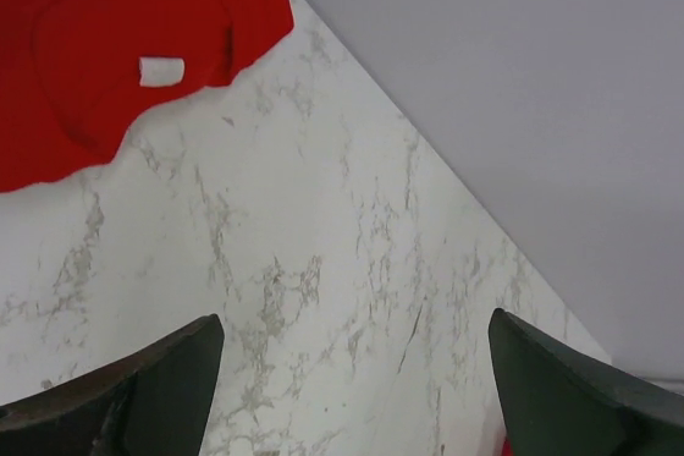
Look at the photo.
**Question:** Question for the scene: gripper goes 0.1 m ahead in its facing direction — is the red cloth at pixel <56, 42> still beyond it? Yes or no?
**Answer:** yes

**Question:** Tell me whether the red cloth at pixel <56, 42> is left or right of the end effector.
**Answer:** Pretty sure it's left.

